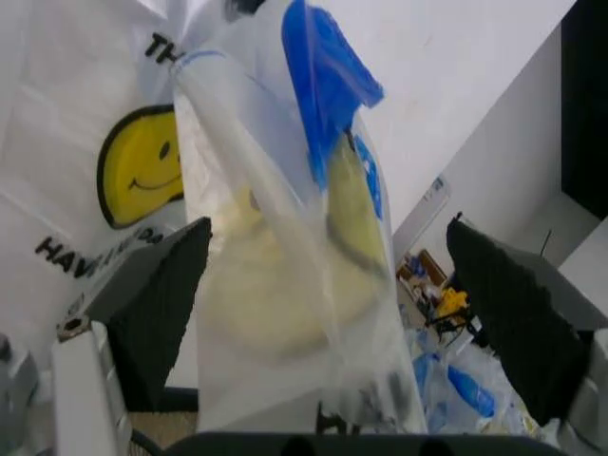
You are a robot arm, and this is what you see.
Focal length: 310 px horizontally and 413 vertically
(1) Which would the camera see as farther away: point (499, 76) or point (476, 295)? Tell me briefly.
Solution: Point (499, 76) is the farther one.
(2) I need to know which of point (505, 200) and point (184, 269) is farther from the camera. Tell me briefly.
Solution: Point (505, 200) lies farther out.
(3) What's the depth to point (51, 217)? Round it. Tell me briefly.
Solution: The camera is 0.26 meters from point (51, 217).
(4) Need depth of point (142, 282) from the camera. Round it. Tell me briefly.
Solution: 0.08 meters, roughly.
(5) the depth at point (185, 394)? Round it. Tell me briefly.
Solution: Estimated at 0.60 meters.
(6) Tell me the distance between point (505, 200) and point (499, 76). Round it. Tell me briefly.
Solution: They're about 4.43 meters apart.
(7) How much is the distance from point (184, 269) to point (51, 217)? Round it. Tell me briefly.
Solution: roughly 0.23 meters
